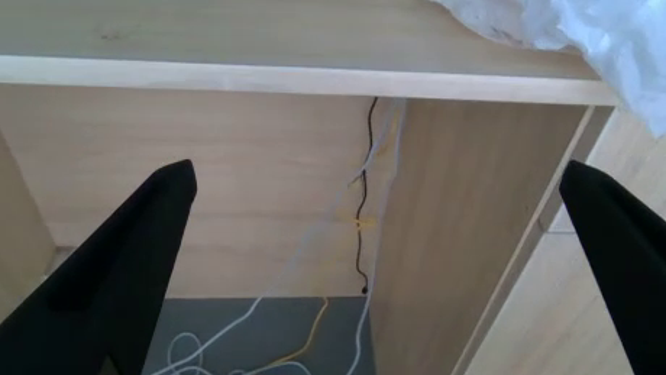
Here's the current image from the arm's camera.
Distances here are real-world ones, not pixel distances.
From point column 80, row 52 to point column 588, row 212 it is 11.2 inches.
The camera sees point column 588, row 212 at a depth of 4.7 inches.
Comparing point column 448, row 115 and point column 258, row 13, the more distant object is point column 448, row 115.
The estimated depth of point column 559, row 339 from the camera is 21.9 inches.
